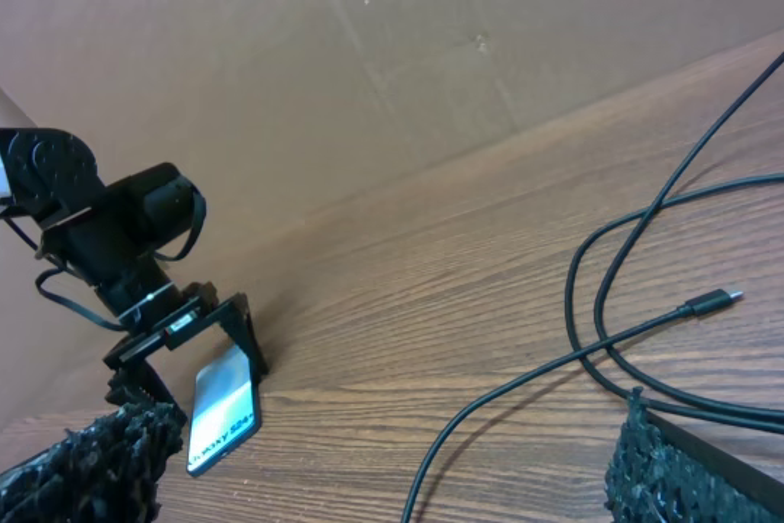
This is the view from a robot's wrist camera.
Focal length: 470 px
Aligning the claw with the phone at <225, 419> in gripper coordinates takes 155 millimeters to the left and 239 millimeters down.
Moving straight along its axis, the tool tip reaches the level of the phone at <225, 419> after 257 millimeters.
